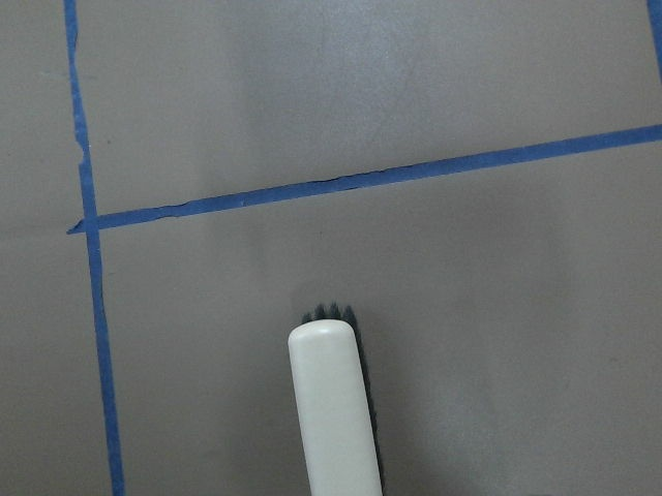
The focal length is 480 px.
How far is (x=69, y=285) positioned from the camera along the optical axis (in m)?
0.35

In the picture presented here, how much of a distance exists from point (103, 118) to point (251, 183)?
0.12 meters

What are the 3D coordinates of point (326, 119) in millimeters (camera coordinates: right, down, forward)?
(-4, -88, 329)

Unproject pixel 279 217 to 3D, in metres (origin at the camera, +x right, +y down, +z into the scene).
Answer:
(-0.036, -0.020, 0.330)

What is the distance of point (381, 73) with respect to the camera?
326mm

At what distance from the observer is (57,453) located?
13.49 inches

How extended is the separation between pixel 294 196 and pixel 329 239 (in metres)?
0.04

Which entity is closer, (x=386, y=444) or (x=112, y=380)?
(x=386, y=444)

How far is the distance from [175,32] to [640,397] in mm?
398

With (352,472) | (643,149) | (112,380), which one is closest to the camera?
(352,472)

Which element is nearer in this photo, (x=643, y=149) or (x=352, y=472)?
(x=352, y=472)

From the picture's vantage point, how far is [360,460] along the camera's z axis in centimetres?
26.4

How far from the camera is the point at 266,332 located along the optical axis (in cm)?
32.9

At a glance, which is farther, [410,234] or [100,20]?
[100,20]

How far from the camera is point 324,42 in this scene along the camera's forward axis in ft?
1.09

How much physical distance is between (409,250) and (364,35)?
151 millimetres

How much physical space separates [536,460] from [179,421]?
0.784 ft

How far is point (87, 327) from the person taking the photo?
344 millimetres

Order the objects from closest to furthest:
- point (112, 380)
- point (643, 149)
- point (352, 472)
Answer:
point (352, 472)
point (643, 149)
point (112, 380)

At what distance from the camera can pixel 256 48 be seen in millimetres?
337

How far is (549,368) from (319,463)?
0.16 meters

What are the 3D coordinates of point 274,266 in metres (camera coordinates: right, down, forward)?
(-0.040, 0.014, 0.330)

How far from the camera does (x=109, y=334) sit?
0.34 m
